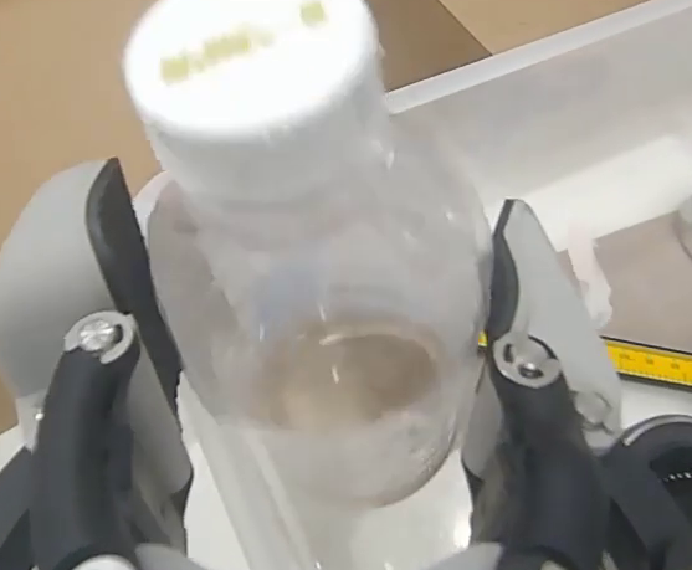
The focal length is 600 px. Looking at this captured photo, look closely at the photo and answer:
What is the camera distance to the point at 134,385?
0.303 ft

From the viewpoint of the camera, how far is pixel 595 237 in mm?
276

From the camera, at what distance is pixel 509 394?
0.090 metres

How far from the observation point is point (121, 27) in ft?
1.027

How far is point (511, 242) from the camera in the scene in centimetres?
11.6

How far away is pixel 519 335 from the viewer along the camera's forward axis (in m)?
0.099

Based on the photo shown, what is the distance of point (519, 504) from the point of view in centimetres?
7.6

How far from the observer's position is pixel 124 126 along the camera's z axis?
283 mm

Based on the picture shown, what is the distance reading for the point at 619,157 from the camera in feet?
0.971
